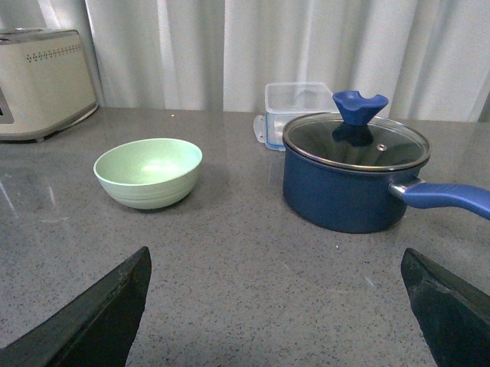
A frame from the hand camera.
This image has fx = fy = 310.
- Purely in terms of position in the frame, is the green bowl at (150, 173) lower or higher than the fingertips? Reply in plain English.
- In the frame, the green bowl at (150, 173) appears higher than the fingertips.
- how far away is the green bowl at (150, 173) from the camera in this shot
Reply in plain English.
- Approximately 43.2 cm.
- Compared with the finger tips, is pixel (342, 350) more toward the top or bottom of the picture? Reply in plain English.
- Pixel (342, 350) is nearer the bottom of the picture than the finger tips.
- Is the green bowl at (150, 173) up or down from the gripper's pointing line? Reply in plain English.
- You'd move down.
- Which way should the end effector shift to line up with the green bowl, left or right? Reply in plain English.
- Left, judging by the image.
